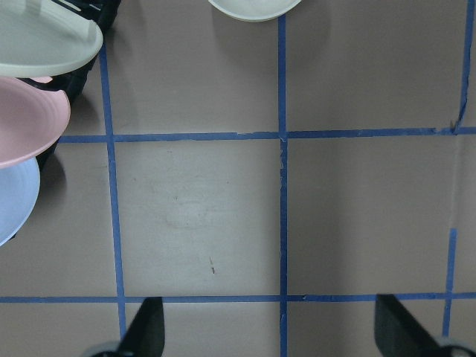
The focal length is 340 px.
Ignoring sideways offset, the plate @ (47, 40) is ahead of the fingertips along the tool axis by 27 cm.
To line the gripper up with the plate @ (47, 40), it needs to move 24 cm left.
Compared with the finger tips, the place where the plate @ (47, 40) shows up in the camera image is higher.
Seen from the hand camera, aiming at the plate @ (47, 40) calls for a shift up.
